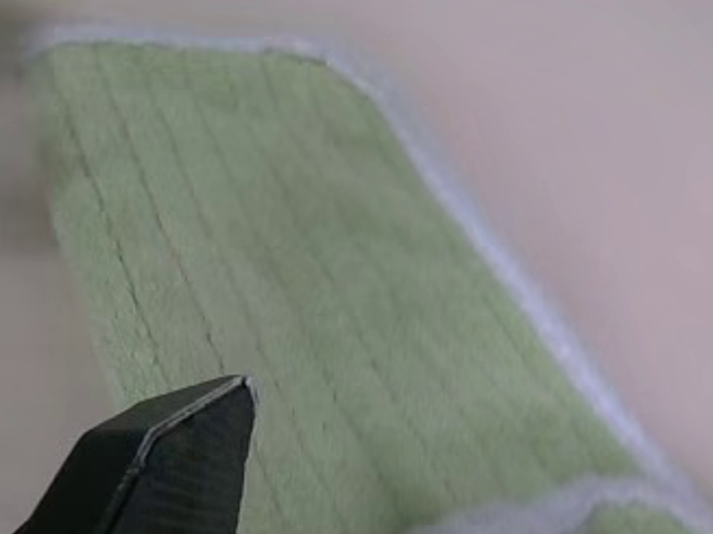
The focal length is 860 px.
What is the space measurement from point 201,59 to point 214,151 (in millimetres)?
48

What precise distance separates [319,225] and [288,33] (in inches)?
3.98

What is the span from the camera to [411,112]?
0.28m

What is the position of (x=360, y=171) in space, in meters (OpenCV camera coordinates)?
(0.002, -0.027, 0.251)

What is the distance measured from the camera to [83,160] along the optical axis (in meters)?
0.24

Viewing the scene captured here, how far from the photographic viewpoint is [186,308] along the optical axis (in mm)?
202

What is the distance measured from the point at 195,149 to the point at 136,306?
6.1 centimetres

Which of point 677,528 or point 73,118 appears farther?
point 73,118

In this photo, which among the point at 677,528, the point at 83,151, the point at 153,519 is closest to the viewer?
the point at 153,519

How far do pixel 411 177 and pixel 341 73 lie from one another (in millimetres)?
56

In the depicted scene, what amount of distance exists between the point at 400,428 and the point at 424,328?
0.106ft

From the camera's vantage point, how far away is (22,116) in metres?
0.25

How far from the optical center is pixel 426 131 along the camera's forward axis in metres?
0.27

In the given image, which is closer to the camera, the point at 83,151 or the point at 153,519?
the point at 153,519

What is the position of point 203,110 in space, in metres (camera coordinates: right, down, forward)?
(-0.043, -0.045, 0.262)

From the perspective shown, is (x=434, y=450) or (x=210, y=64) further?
(x=210, y=64)

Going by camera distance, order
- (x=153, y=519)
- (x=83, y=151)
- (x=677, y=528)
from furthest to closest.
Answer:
(x=83, y=151)
(x=677, y=528)
(x=153, y=519)

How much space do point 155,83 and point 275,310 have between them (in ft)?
0.32

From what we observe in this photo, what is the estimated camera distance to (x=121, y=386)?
18.6cm

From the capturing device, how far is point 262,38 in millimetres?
299

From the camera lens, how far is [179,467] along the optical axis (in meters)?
0.08

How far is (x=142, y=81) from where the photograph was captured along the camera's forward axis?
26.8 centimetres

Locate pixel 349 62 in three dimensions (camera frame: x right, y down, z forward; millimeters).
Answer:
(-1, -68, 297)
